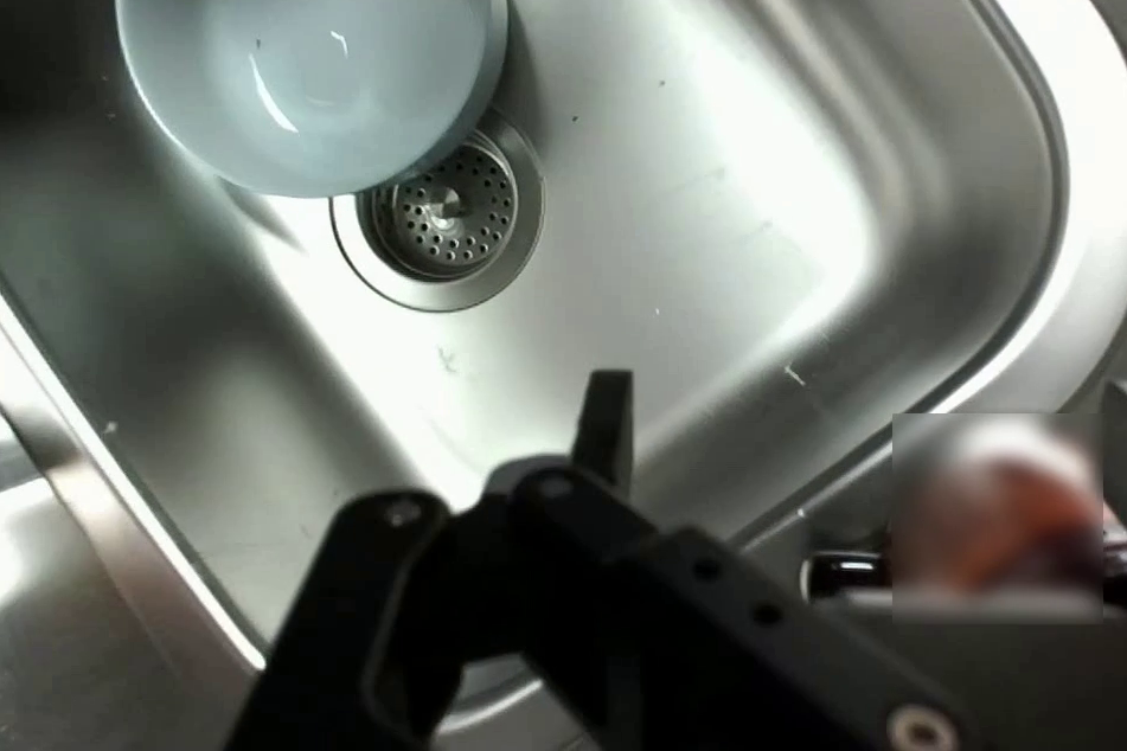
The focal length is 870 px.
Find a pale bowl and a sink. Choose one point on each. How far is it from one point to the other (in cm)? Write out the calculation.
Pale bowl: at (312, 40), depth ≈ 46.2 cm
Sink: at (679, 196), depth ≈ 44.3 cm
Offset in the image plane ≈ 21.3 cm
Depth offset = 46.2 - 44.3 = 1.9 cm
Straight-line distance = √(offset in the image plane² + depth offset²) = √(21.3² + 1.9²) = 21.4 cm
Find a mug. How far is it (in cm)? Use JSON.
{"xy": [849, 575], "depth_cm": 27.6}
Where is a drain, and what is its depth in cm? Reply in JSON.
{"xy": [448, 207], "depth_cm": 46.1}
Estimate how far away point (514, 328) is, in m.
0.461
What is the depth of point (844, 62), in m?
0.410
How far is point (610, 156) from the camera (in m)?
0.448
